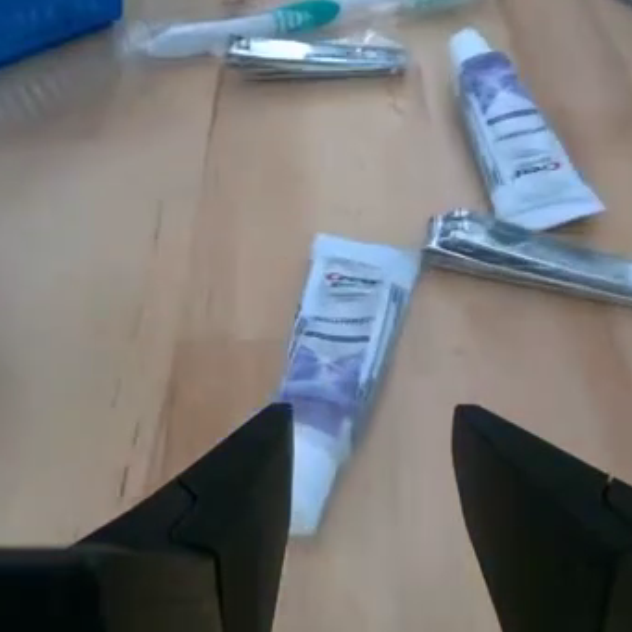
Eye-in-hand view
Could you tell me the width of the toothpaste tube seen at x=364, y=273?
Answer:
approx. 2.6 cm
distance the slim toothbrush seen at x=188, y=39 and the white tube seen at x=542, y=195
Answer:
approx. 17.9 cm
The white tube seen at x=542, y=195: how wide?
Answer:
approx. 2.8 cm
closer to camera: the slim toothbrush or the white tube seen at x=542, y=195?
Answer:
the white tube
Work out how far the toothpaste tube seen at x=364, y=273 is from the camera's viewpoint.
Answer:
approx. 19.6 cm
